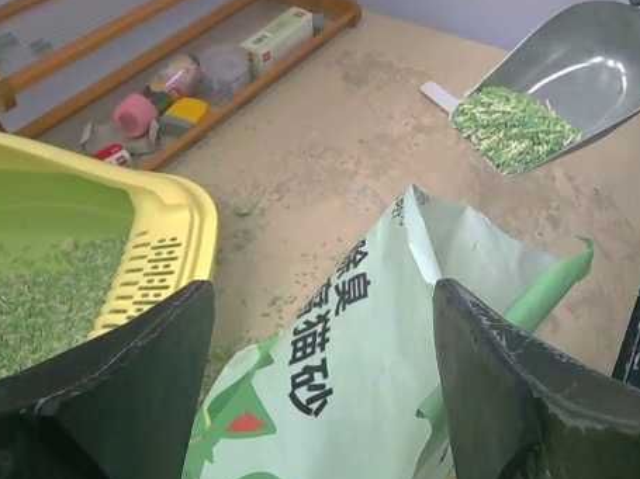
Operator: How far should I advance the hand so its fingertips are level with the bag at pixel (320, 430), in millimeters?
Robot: 12 mm
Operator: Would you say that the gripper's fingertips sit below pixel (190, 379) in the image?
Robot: no
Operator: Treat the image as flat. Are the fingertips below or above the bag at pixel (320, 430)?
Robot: above
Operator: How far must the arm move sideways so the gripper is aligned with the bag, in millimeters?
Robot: 7 mm left
